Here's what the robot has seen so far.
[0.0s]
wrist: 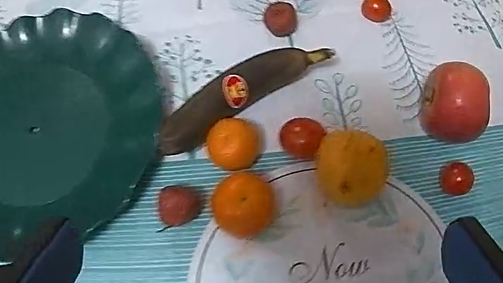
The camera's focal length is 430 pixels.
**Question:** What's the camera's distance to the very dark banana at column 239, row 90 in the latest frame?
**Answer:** 33.4 cm

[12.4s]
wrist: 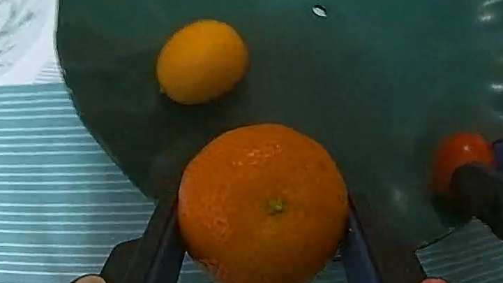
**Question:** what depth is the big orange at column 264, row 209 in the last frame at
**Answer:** 9.6 cm

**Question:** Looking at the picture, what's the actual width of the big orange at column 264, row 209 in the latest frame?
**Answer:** 4.2 cm

